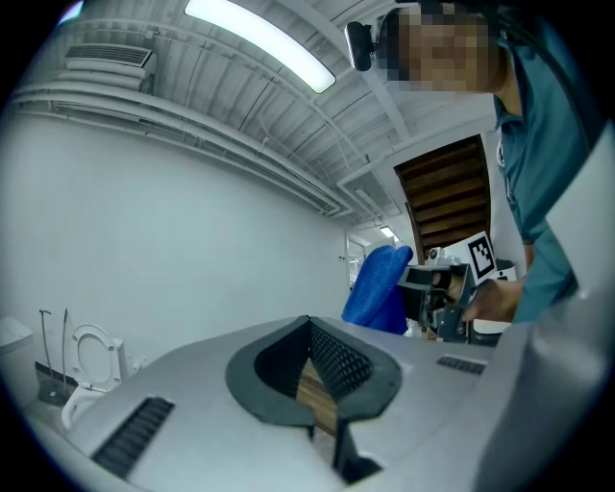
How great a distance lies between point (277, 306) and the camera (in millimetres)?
1596

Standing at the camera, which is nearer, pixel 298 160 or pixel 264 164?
pixel 264 164

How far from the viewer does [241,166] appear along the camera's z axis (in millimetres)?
1418

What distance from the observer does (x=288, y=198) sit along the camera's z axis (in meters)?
2.04

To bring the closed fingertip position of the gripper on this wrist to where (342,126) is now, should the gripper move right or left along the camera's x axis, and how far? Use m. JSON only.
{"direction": "right", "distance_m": 0.379}

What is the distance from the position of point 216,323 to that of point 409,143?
2.64 m

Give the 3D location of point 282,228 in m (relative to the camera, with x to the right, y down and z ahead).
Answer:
(-0.323, -0.228, 1.868)

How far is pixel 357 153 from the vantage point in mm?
1395

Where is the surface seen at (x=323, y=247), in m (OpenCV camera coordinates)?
(0.254, 0.029, 2.353)

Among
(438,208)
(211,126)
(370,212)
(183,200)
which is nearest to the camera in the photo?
(211,126)

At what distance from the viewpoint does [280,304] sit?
5.353 feet

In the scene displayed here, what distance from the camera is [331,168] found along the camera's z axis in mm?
1939

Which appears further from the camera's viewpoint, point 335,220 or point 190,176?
point 335,220

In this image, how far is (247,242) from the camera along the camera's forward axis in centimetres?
150.9

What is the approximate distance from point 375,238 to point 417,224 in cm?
174.7

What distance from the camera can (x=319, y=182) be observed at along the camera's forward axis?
1.76 m

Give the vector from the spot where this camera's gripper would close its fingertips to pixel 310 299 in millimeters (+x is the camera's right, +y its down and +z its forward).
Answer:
(36, 700, 1853)

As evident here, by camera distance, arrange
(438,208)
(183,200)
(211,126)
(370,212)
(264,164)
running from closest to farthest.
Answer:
(211,126) → (183,200) → (264,164) → (438,208) → (370,212)

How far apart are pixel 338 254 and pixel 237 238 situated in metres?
1.76

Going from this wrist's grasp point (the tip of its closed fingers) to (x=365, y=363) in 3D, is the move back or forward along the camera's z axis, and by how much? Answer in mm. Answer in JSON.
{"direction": "back", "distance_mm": 55}

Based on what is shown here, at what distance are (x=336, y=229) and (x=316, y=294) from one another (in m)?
1.30

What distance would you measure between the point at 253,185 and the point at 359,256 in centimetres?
274.1

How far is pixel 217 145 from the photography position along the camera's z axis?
50.12 inches

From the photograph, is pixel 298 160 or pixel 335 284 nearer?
pixel 298 160

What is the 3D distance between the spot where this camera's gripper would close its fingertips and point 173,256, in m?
1.48

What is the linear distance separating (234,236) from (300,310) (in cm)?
121.6

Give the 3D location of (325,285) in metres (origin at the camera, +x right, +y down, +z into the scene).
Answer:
(0.274, 0.631, 2.217)
